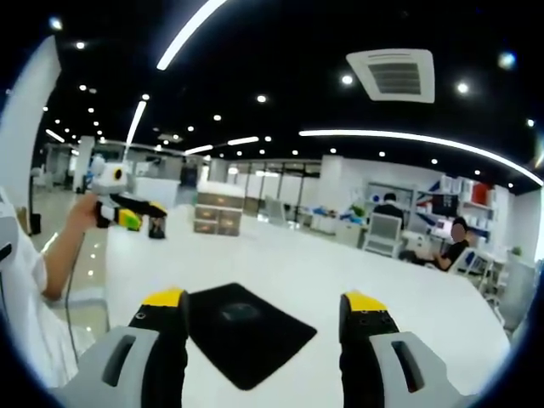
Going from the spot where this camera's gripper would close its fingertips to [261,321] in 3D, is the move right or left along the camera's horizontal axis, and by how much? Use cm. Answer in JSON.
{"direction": "left", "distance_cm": 2.4}

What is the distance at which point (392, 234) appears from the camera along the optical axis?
1.865 metres

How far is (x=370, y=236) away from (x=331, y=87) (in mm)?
2328

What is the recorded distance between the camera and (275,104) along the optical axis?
10.466ft

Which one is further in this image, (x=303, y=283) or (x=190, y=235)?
(x=190, y=235)

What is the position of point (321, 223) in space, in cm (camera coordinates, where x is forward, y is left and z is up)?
(450.2, -138.7, -34.7)

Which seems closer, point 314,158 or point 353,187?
point 353,187

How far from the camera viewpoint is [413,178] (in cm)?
367.9

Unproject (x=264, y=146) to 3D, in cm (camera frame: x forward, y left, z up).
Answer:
(593.4, 10.9, 220.0)

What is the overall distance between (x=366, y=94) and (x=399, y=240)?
2264mm

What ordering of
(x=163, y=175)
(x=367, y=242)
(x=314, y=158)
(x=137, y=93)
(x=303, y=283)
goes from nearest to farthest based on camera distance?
(x=303, y=283), (x=367, y=242), (x=137, y=93), (x=314, y=158), (x=163, y=175)

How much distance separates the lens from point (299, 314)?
1.131 feet

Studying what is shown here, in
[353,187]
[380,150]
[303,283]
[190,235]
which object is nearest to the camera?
[303,283]

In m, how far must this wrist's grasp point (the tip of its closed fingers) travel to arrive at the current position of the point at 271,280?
0.401

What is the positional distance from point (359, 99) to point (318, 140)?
8.223 feet

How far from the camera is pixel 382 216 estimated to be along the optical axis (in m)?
1.935

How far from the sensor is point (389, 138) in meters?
3.416

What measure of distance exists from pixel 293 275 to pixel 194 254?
343 mm

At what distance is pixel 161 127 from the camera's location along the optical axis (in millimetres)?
4723

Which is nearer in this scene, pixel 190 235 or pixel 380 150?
pixel 190 235

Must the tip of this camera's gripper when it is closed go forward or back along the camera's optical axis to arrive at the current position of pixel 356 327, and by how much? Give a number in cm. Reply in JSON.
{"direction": "back", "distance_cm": 5.8}

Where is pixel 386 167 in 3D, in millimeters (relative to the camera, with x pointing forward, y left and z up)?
(4230, -3377, 1243)

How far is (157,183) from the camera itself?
1.162m

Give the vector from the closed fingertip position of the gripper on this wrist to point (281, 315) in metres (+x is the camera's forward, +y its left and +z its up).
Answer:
(0.207, -0.018, -0.168)

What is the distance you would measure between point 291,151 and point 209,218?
18.098 ft

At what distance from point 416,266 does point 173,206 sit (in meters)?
1.733

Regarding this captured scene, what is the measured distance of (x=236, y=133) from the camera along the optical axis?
5.237 m
